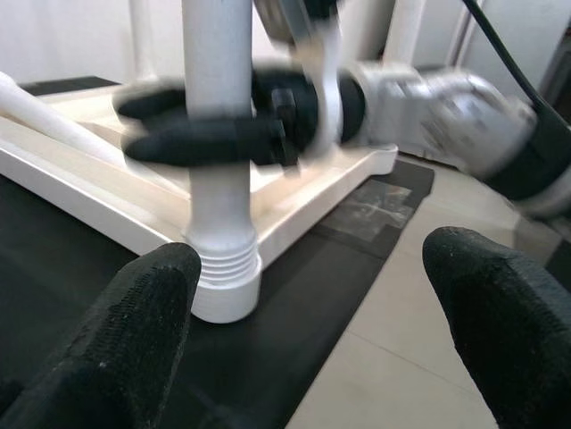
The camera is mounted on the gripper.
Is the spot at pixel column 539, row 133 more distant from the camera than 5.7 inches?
yes
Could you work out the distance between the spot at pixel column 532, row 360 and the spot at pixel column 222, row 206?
~17.5 centimeters
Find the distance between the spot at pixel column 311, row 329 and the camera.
~26.0 centimeters
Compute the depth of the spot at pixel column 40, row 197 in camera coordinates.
~36.3 centimeters
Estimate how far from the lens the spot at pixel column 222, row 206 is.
~21.4 centimeters
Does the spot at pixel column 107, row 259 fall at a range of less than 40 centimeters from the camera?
yes
